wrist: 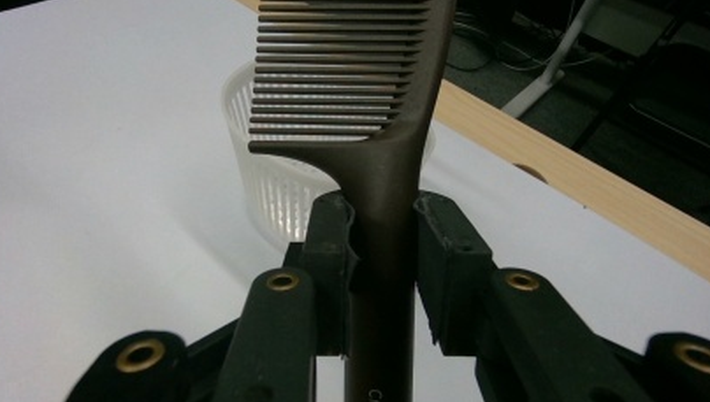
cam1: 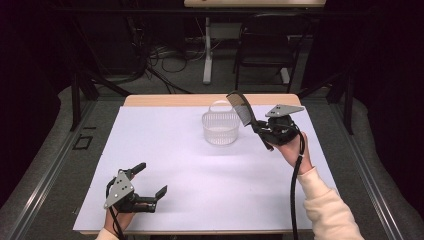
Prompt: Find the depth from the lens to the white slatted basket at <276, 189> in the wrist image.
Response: 23.1 cm

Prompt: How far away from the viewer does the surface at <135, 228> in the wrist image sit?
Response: 27.9 cm

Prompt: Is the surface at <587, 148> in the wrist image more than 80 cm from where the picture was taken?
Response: yes

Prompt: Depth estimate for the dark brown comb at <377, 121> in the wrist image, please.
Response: 9.7 cm

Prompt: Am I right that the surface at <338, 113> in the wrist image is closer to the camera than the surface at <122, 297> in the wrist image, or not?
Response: yes

